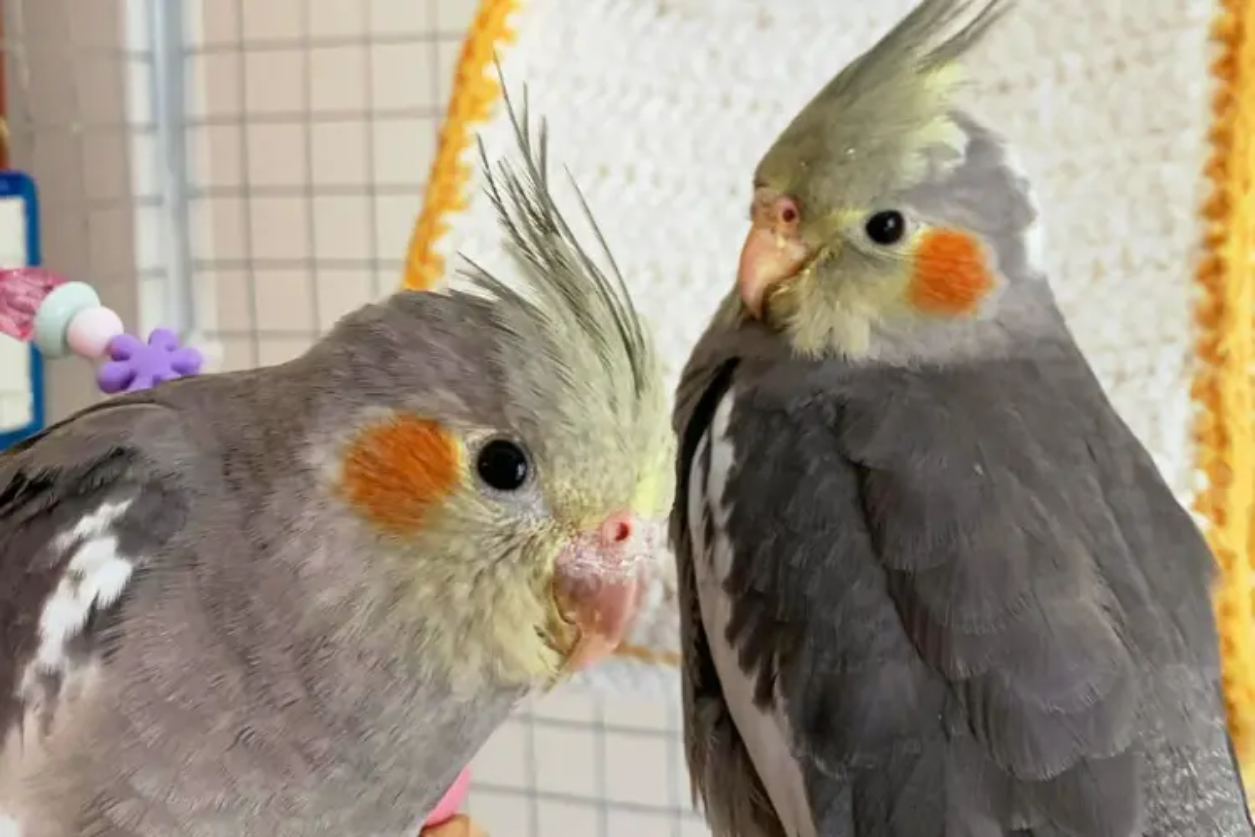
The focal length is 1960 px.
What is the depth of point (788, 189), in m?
0.32
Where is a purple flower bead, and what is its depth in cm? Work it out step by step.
Location: (146, 362)
Edges: (96, 374), (198, 352)
Apparent size = sqrt((198 - 96)**2 + (374 - 352)**2) = 104 px
True size ~ 1.5 cm
Distance = focal length * true size / apparent size = 1960 * 1.5 / 104 = 28.3 cm
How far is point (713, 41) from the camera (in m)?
0.38
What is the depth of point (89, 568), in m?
0.24
